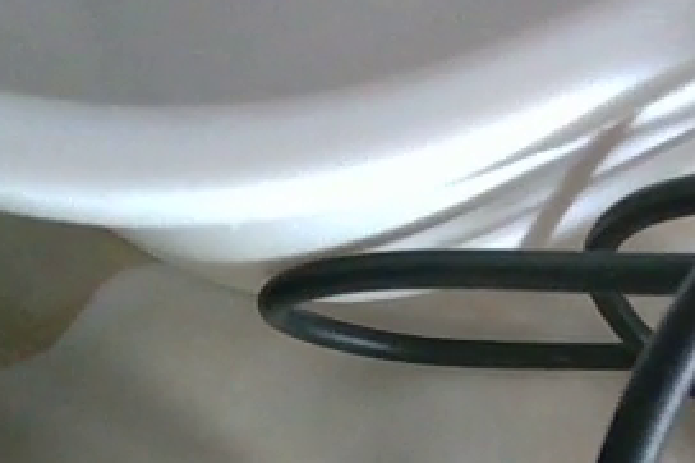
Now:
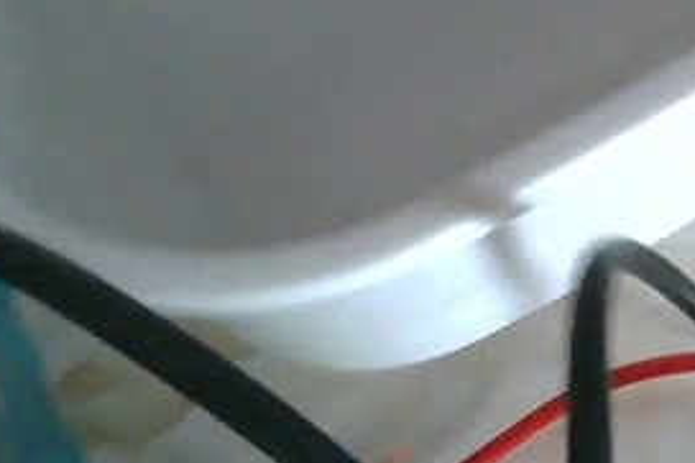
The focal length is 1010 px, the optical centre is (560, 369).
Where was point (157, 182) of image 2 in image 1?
out of view
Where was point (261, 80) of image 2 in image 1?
out of view
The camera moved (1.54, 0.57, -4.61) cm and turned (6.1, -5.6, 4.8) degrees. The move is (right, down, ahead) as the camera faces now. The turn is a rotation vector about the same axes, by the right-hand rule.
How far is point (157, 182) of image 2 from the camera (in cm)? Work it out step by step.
In image 1: out of view, so can't triangulate
Depth by eye ≈ 18.2 cm
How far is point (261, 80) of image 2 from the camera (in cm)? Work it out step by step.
In image 1: out of view, so can't triangulate
Depth by eye ≈ 18.4 cm
